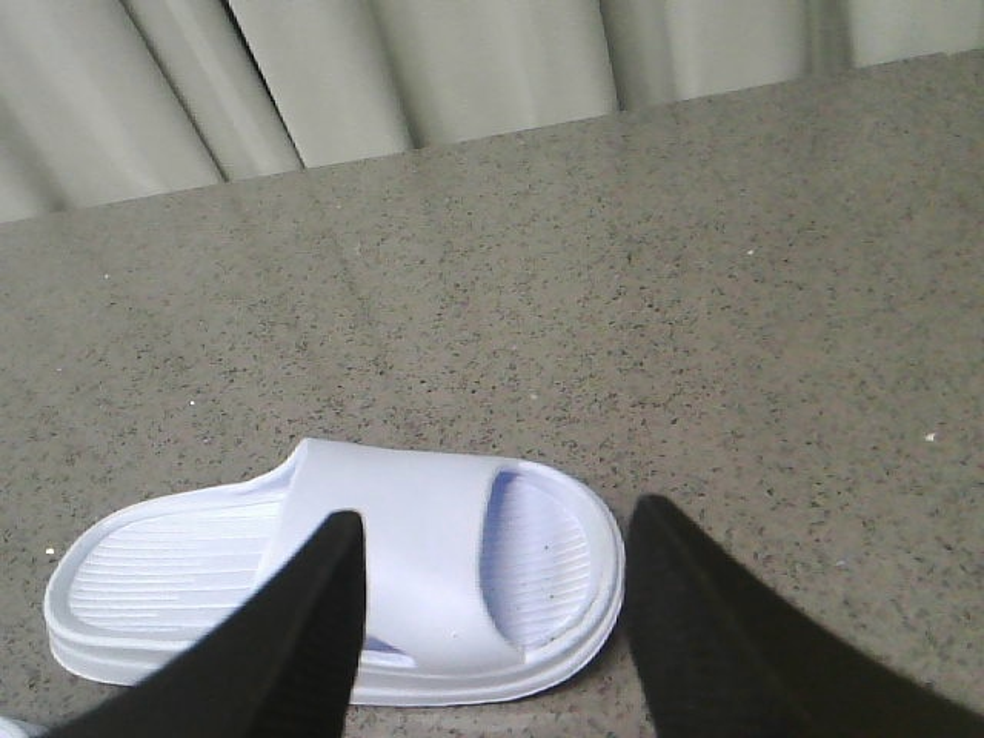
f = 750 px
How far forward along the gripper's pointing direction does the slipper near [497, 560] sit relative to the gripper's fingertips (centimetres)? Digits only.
13.7
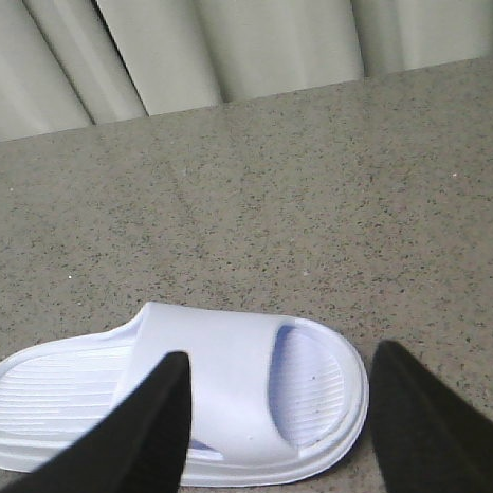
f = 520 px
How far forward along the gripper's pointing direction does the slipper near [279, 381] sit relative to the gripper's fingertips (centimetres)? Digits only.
13.8
